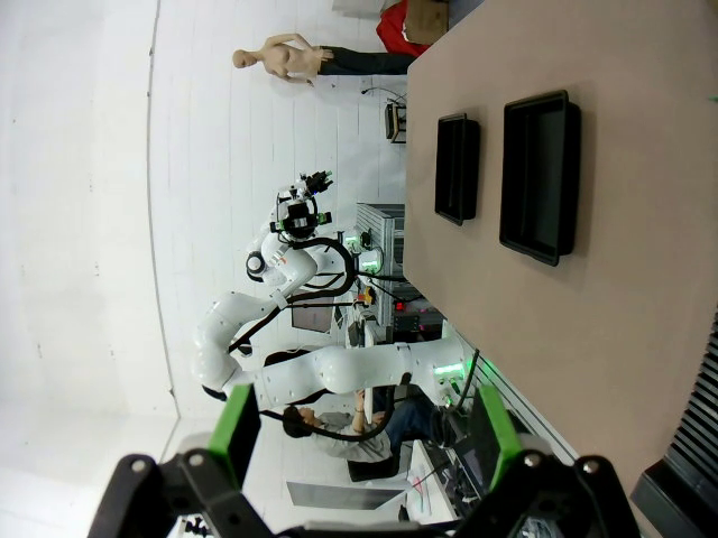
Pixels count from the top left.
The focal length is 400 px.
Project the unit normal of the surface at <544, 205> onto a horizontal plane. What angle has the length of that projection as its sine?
about 1°
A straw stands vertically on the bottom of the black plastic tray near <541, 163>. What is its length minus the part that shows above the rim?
about 2.9 centimeters
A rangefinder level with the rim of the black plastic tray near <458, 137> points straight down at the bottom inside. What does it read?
about 1.9 centimeters
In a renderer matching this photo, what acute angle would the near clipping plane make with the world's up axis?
about 9°
